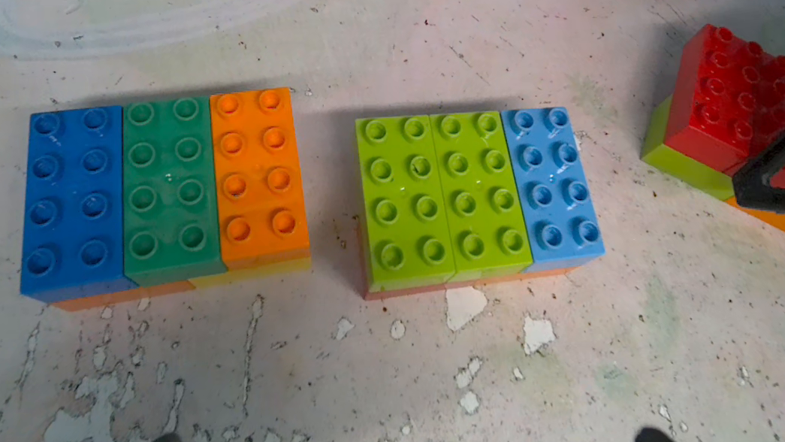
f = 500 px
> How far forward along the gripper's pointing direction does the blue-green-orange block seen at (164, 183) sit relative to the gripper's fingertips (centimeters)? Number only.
10.0
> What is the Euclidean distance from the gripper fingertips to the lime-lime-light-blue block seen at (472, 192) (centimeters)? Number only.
11.8
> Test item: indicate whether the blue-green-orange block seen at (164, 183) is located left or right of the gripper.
left
